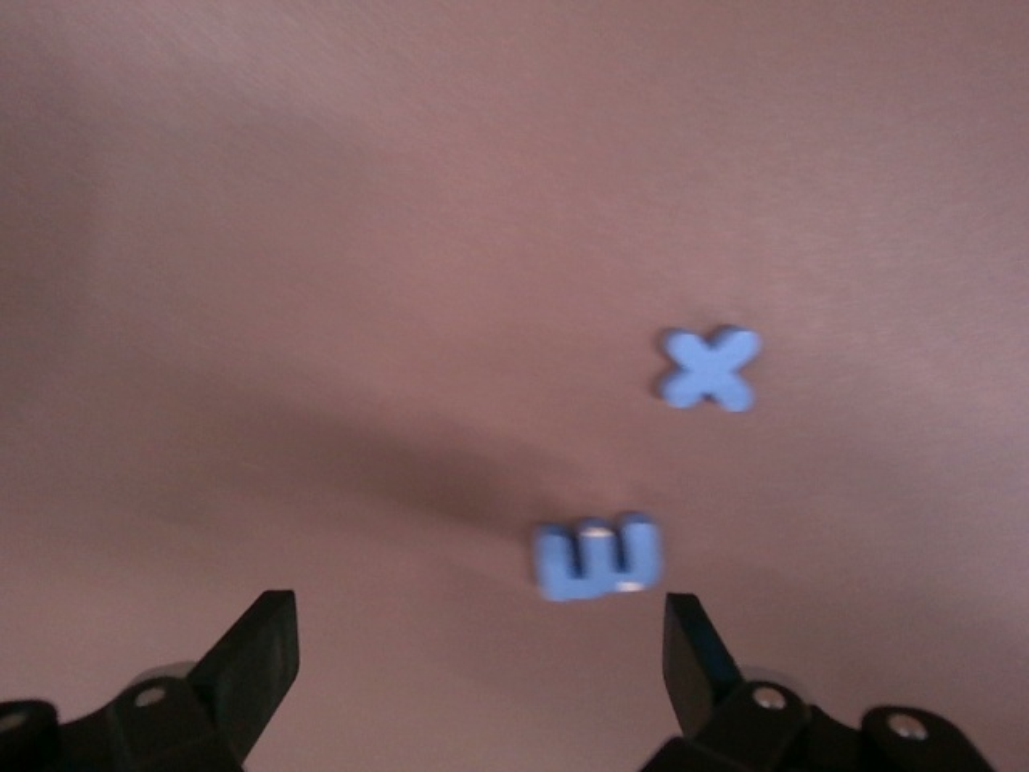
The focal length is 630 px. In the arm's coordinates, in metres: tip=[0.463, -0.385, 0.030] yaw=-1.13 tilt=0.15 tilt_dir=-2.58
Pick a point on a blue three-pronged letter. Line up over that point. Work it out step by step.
Blue three-pronged letter: at (598, 555)
Where the gripper would land: (485, 559)
Error right in the picture: about 0.035 m
Error up in the picture: about 0.003 m
Picture right, in the arm's axes = (cos(yaw), sin(yaw)) = (cos(-1.13), sin(-1.13)) = (0.427, -0.904)
Picture up, in the arm's axes = (-sin(yaw), cos(yaw)) = (0.904, 0.427)
Move = error right * picture right + error up * picture up = 0.035 * (0.427, -0.904) + 0.003 * (0.904, 0.427) = (0.018, -0.030) m
Goal = tip + move = (0.463, -0.385) + (0.018, -0.030) = (0.481, -0.415) m
Distance to move = sqrt(0.018^2 + (-0.030)^2) = 0.035 m
Lined up before the move (within 0.02 m)? 0.035 >= 0.02, so no
